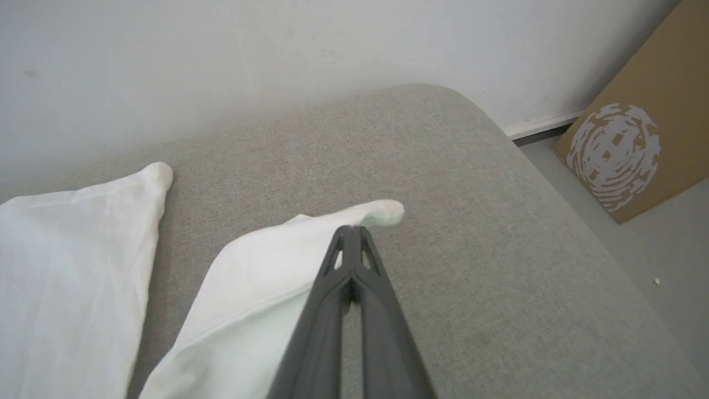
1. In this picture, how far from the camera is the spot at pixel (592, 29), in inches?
The camera is separated from the spot at pixel (592, 29) by 18.0 inches.
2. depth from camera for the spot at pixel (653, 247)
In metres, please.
The camera is separated from the spot at pixel (653, 247) by 0.539 metres.
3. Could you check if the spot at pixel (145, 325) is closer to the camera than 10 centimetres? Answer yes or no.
No.
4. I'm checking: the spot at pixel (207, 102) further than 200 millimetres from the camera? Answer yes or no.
Yes.
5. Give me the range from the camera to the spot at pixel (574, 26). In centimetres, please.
The spot at pixel (574, 26) sits 43.8 centimetres from the camera.
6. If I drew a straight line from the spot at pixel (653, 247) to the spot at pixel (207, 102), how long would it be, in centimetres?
The spot at pixel (207, 102) lies at a distance from the spot at pixel (653, 247) of about 86.9 centimetres.
